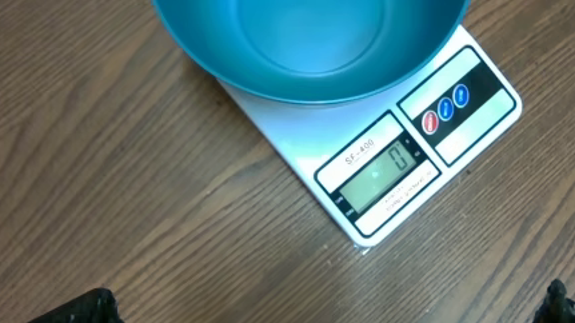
[request] Would you say the bowl at 307,14 lies more than 500 millimetres from where the camera is? Return a boolean.
[reply] false
[request] what depth is the surface at 130,88 at
[reply] 318 millimetres
[request] I'd like the distance from the camera to the scale at 402,151.
[reply] 280 millimetres
[request] hey which is further back, the surface at 559,308 or the surface at 54,271
[reply] the surface at 54,271
[request] distance camera the surface at 279,182
[reply] 301 millimetres
[request] what is distance of the surface at 370,55 to the camera
[reply] 264 millimetres
[request] How far apart are the bowl at 307,14 and the scale at 402,151 in real space, point to point?
[reply] 107 millimetres
[request] Estimate the distance from the camera to the surface at 300,110.
[reply] 284 millimetres
